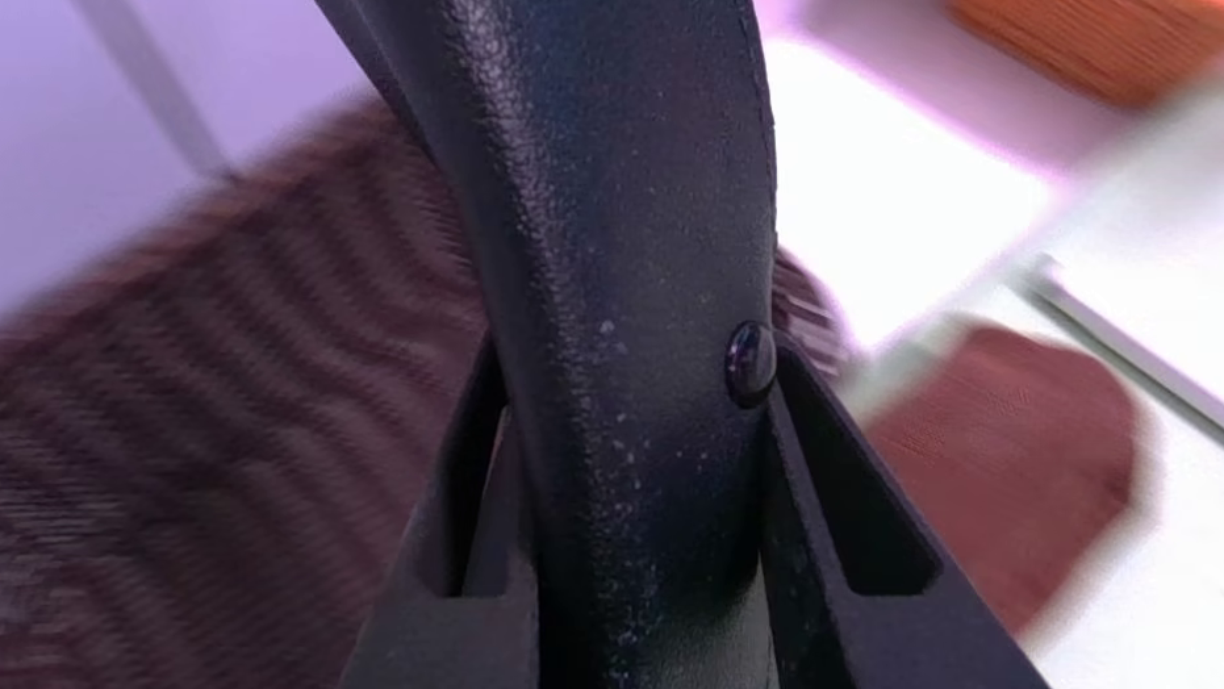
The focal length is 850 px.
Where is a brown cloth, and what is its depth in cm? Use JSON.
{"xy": [1002, 443], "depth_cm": 25.6}
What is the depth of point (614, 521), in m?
0.077
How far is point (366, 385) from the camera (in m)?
0.355
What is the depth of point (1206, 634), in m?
0.277
